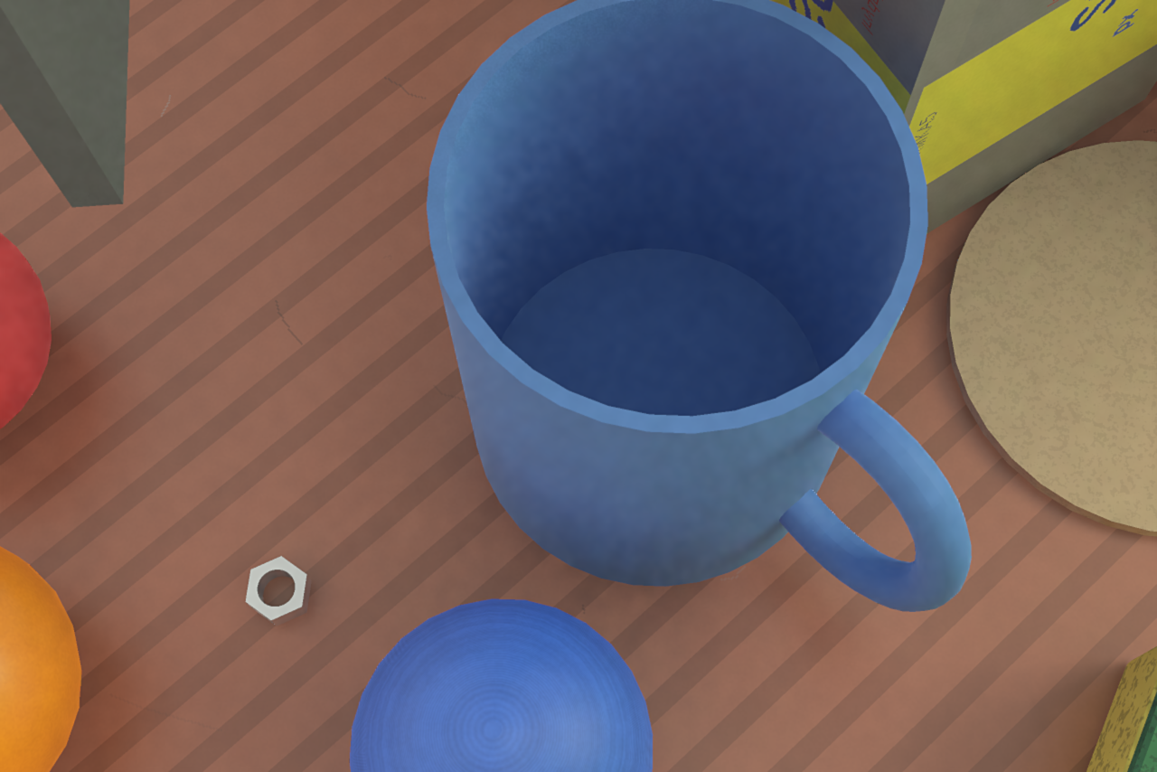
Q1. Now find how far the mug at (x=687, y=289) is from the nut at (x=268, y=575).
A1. About 4.7 inches

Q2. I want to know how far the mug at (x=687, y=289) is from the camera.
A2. About 15.1 inches

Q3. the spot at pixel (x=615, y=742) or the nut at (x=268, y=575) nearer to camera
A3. The spot at pixel (x=615, y=742)

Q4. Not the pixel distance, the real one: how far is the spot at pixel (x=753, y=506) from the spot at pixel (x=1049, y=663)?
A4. About 3.6 inches

